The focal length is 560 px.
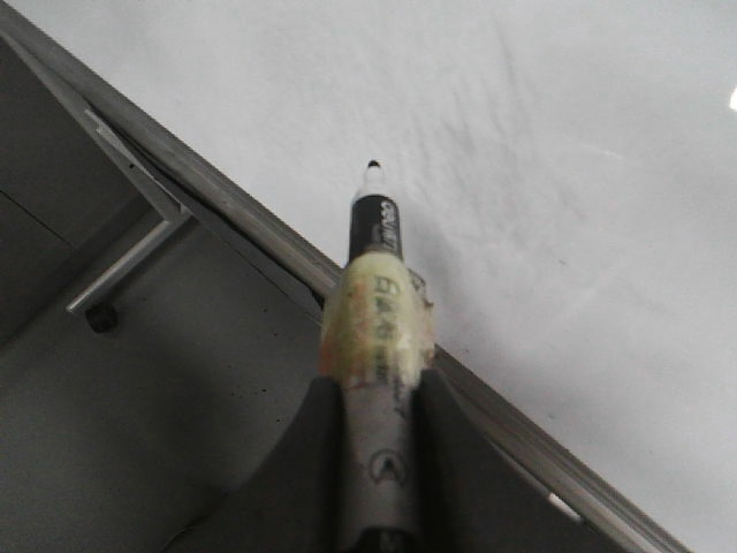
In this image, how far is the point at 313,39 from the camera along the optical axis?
255 mm

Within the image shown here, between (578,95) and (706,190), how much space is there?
0.051 m

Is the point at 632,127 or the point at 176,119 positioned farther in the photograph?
the point at 176,119

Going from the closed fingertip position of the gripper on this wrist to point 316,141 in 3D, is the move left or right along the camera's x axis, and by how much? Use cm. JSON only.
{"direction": "left", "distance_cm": 2.8}

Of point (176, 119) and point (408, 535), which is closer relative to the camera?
point (408, 535)

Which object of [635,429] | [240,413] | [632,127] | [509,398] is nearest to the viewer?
[632,127]

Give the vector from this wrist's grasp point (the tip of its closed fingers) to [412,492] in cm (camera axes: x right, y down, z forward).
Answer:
(0.6, 0.5, -2.7)

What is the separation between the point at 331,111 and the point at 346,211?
4.7 cm

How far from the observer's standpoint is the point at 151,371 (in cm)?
121.0

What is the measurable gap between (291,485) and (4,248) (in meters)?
1.288

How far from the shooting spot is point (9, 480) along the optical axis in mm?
1148

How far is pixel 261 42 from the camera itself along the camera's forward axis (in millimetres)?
273

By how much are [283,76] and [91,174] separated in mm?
1039

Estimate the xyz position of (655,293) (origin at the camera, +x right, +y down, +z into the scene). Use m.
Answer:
(0.098, 0.010, 0.197)

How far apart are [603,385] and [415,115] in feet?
0.429

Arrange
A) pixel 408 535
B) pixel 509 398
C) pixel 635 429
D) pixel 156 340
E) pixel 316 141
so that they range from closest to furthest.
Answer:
pixel 408 535 < pixel 635 429 < pixel 509 398 < pixel 316 141 < pixel 156 340

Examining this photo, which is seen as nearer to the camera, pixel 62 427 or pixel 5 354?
pixel 62 427

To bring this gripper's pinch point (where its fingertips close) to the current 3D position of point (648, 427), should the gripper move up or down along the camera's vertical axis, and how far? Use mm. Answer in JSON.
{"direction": "down", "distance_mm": 29}

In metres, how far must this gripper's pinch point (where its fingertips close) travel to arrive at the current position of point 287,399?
1.066

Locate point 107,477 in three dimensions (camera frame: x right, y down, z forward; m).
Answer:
(-0.526, 0.422, 1.127)

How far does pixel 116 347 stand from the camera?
48.94 inches

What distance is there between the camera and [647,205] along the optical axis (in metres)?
0.191

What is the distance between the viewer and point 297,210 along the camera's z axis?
29.1 cm

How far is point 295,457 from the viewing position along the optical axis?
3.21 inches

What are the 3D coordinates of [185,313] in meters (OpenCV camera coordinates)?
(-0.415, 0.109, 1.253)

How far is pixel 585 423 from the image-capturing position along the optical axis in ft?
0.745

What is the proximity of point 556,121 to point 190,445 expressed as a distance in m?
1.102
